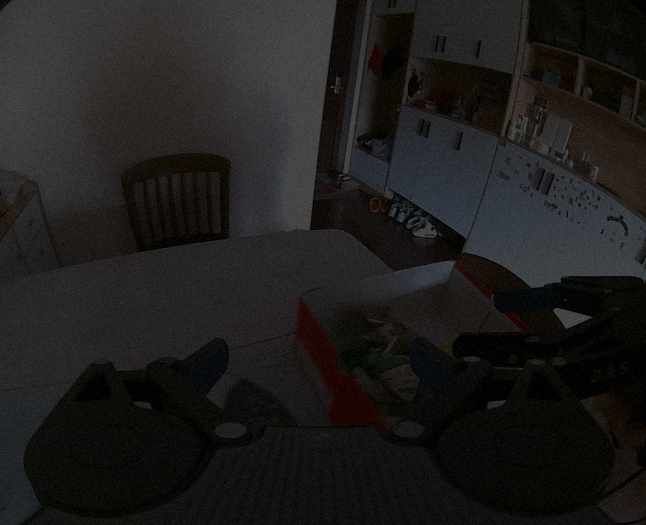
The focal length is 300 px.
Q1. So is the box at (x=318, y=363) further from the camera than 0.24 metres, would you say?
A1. yep

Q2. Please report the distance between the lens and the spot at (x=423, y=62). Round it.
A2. 2.08 metres

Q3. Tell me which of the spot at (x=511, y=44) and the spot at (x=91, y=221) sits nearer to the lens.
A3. the spot at (x=91, y=221)

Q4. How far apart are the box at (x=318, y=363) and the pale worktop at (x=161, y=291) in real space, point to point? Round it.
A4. 0.33 metres

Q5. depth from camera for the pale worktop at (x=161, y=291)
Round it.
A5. 0.49 metres

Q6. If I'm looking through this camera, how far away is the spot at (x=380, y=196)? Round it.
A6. 2.84 metres

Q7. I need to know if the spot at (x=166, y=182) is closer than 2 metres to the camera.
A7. yep

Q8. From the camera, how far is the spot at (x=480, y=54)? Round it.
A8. 1.48 metres

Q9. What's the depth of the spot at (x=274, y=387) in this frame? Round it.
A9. 0.38 metres

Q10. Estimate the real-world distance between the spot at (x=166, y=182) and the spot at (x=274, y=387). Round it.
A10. 1.06 metres

